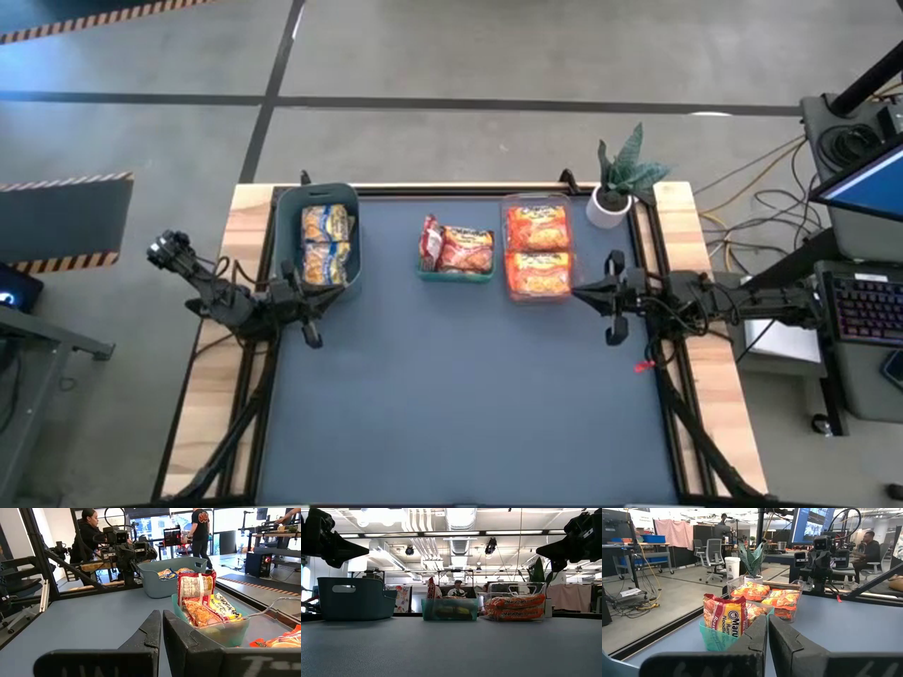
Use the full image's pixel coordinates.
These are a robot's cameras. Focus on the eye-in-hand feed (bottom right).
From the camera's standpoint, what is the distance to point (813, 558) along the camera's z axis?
0.542 m

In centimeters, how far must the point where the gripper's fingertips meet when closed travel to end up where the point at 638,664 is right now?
34.5

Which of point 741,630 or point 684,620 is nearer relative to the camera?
point 741,630

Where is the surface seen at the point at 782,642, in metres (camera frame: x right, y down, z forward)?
(0.013, 0.022, 0.070)

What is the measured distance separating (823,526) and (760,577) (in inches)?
34.81

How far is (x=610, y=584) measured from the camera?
132.56 inches

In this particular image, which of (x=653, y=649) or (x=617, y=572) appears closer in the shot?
(x=653, y=649)

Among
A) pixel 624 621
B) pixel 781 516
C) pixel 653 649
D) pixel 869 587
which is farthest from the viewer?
pixel 624 621

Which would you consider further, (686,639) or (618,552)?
(618,552)

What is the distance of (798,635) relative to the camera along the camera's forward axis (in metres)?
0.073

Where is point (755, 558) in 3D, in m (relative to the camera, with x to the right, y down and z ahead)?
(0.008, -0.162, 0.706)

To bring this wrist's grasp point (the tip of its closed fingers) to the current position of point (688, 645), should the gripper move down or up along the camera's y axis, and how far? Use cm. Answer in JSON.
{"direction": "down", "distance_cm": 10.7}

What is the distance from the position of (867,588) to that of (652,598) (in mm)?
3264

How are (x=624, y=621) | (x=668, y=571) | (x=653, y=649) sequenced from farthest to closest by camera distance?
(x=668, y=571), (x=624, y=621), (x=653, y=649)

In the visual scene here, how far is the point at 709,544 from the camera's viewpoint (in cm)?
362.8

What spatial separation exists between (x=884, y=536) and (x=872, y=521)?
55.1 centimetres

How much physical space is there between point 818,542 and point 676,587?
3.644 metres

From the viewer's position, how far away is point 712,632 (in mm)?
322

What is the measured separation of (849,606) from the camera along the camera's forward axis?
0.604 m

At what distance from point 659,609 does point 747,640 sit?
2851 millimetres

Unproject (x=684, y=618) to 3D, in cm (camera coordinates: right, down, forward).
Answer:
(-21.6, 7.7, 47.4)

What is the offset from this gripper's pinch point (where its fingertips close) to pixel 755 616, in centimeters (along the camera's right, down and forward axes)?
(-0.7, 3.5, 25.5)

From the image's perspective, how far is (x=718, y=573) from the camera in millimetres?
4586

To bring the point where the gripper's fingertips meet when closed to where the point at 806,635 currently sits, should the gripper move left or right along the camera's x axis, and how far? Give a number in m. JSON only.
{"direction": "right", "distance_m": 0.134}

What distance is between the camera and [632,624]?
6.600 feet

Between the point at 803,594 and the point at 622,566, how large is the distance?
14.852ft

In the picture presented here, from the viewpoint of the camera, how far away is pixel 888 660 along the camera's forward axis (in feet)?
0.116
